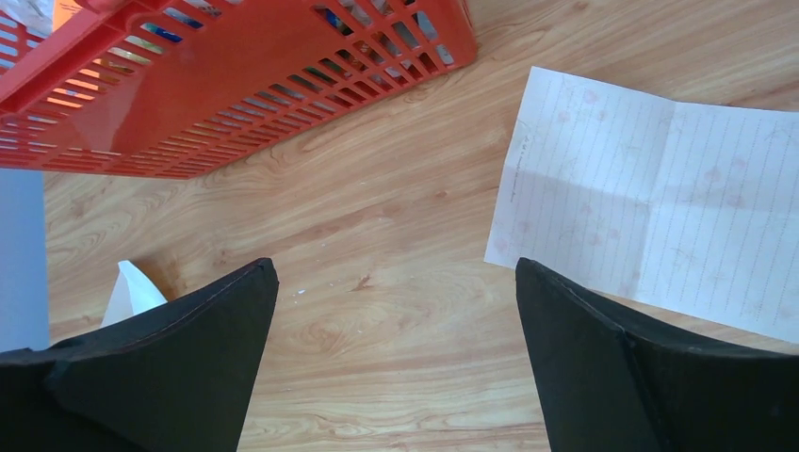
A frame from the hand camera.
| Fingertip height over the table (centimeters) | 20 |
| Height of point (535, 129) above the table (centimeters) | 4 |
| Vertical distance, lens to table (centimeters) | 33 |
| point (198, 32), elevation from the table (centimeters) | 19 |
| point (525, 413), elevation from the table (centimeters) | 0 |
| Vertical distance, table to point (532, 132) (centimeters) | 4 |
